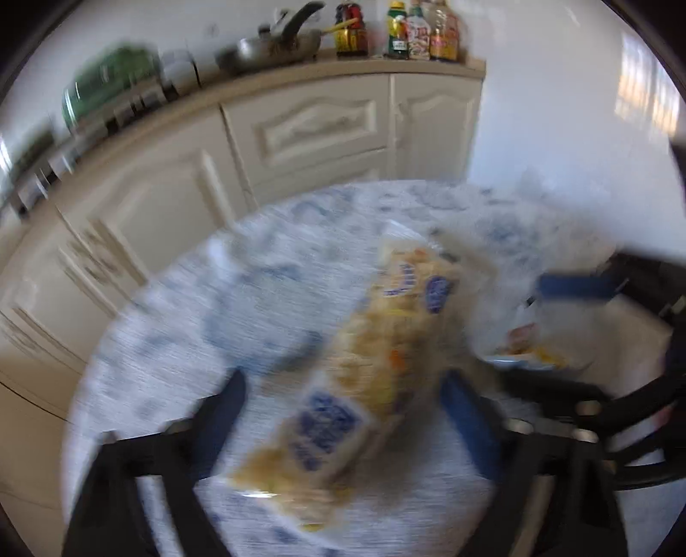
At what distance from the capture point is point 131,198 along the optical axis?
0.367 meters

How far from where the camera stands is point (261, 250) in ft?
0.560

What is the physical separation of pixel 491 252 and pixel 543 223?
7.9cm

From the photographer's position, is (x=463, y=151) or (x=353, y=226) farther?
(x=463, y=151)

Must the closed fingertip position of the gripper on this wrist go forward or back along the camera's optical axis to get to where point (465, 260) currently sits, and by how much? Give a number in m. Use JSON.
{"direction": "forward", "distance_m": 0.023}

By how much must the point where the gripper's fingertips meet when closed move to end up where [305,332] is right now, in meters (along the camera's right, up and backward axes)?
(-0.020, 0.019, -0.003)

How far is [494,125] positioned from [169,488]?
1.048 meters

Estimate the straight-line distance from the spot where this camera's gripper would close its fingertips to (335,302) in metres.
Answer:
0.036

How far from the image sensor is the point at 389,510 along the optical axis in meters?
0.082

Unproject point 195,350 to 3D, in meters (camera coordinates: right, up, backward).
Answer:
(-0.083, -0.028, -0.131)

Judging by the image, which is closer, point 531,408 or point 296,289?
point 531,408

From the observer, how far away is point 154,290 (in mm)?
160

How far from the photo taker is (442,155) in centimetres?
76.6

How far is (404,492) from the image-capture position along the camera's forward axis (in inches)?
3.37

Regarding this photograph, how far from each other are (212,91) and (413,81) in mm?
489

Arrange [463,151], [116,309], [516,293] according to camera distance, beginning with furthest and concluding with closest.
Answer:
1. [463,151]
2. [116,309]
3. [516,293]

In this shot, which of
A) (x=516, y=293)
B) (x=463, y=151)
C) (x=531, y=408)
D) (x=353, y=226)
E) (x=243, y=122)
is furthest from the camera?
(x=463, y=151)

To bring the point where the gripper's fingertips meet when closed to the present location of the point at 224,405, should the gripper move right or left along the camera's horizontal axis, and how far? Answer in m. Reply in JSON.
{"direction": "left", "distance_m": 0.042}

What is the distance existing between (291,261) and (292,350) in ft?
0.196

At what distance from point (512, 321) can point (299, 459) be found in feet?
0.409

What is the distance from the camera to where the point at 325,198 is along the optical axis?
199mm

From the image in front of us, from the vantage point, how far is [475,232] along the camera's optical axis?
0.168m

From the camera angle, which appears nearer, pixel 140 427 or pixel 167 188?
pixel 140 427

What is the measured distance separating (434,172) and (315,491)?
3.095 ft

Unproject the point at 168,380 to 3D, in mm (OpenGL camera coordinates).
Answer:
(-98, -44, -120)

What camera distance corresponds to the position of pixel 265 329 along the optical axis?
136mm

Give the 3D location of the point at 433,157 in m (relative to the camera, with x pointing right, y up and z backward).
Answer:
(0.286, 0.463, -0.753)
